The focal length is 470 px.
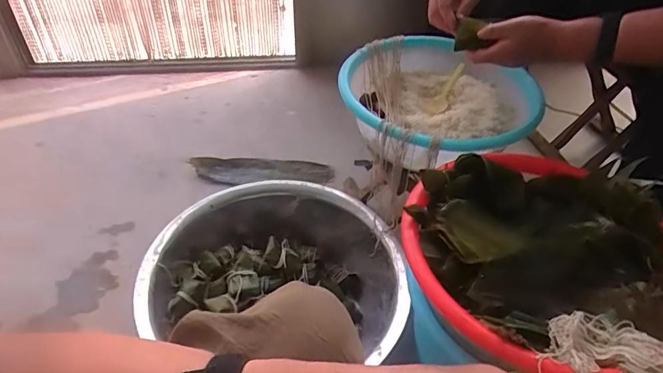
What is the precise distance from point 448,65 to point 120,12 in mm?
1666

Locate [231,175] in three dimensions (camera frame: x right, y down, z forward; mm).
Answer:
(-261, -29, 1227)

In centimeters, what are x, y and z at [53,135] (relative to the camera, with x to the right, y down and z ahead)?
(-78.2, -14.3, 131.5)

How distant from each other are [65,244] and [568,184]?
1.084 m

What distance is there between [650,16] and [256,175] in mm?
884

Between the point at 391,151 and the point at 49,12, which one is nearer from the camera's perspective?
the point at 391,151

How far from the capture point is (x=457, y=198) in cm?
65.6

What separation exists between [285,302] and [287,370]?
82mm

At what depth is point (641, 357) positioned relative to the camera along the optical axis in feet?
1.524

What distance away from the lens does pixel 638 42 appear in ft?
2.271

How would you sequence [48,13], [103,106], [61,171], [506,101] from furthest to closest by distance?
[48,13], [103,106], [61,171], [506,101]

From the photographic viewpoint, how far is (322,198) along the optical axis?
0.980 m

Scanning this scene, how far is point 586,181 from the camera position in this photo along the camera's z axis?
70.4 centimetres

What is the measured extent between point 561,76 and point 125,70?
4.707 ft

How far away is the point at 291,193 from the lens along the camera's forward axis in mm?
990

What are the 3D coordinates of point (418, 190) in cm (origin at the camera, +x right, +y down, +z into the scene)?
(12.4, 0.5, 66.8)

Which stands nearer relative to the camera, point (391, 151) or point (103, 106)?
point (391, 151)

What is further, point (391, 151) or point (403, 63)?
point (403, 63)

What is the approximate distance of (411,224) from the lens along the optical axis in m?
0.616

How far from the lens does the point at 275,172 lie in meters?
1.167

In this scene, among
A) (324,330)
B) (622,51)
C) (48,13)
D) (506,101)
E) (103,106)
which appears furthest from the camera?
(48,13)

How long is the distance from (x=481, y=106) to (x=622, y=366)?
1.837 ft

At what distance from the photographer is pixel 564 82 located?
135.8 centimetres
